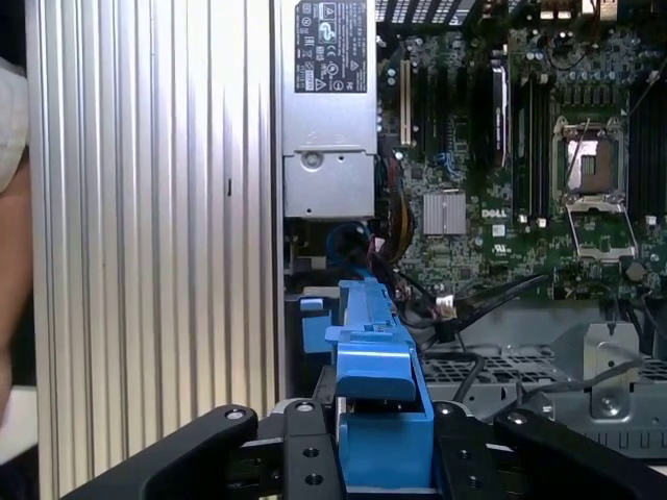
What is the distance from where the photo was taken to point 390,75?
0.416m

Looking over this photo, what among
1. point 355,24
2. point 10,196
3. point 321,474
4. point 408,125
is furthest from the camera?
point 10,196

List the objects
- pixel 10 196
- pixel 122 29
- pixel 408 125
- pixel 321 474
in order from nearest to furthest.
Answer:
pixel 321 474
pixel 408 125
pixel 122 29
pixel 10 196

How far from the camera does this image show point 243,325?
0.456m

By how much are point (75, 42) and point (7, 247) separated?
282 mm

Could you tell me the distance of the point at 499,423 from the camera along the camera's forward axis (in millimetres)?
110

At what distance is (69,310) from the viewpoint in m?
0.458

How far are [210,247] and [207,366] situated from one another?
0.133 metres

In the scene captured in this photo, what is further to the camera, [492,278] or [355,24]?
[492,278]

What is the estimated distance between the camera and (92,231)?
1.484ft

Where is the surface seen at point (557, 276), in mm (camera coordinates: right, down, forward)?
(237, 24, 436)

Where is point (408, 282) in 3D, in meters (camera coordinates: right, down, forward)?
(0.077, 0.030, 0.433)

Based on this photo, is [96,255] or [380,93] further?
[96,255]

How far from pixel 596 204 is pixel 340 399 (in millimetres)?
421

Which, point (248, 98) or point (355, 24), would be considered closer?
point (355, 24)

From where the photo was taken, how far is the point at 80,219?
45.2 centimetres

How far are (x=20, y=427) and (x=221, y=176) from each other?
1.531 feet

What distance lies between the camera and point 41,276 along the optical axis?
0.456 meters

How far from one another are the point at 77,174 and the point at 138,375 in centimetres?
23.3

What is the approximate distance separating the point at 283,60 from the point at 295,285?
6.62 inches

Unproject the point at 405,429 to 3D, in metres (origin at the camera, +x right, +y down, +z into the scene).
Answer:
(0.018, 0.043, 0.102)

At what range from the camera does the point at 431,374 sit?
390 mm

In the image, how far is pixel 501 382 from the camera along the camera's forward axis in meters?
0.364
